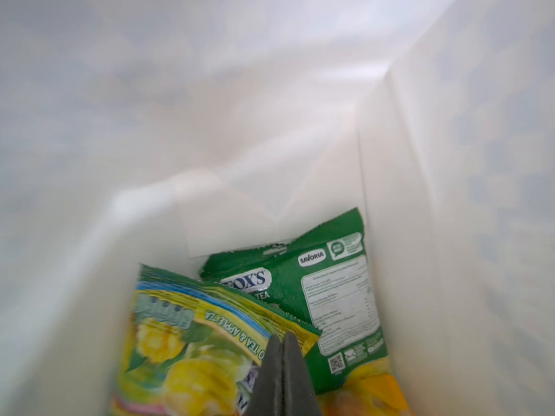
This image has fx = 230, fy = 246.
<question>From the spot at 249,362, how far is the spot at 364,313, in m?</question>
<answer>approximately 0.093 meters</answer>
<question>I'm checking: the spot at 170,380 further than 0.07 meters from the camera? Write 1 for yes and 0 for no.</question>
<answer>1</answer>
<question>Please tell me whether the spot at 207,381 or the spot at 377,263 is farther from the camera.</question>
<answer>the spot at 377,263</answer>
<question>How far would I have to move to get from the spot at 377,263 to the spot at 207,381 in a straight line, in m?</question>
<answer>approximately 0.149 meters</answer>
